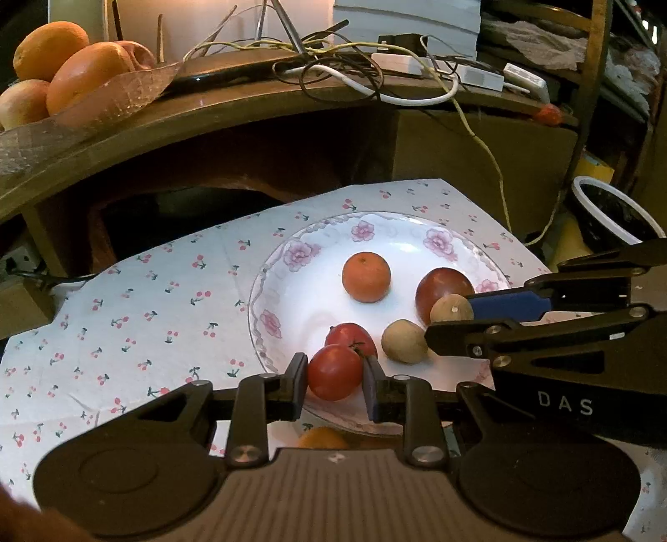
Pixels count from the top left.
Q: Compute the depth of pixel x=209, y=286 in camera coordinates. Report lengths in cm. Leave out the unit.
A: 24.4
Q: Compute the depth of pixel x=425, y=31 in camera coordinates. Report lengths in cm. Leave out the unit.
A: 48.9
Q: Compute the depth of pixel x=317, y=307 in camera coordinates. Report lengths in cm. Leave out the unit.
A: 22.0
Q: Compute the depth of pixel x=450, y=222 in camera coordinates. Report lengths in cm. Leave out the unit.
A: 30.1
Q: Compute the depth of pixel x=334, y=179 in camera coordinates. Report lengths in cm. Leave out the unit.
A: 40.7
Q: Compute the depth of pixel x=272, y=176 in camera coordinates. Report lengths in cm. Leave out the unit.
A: 33.4
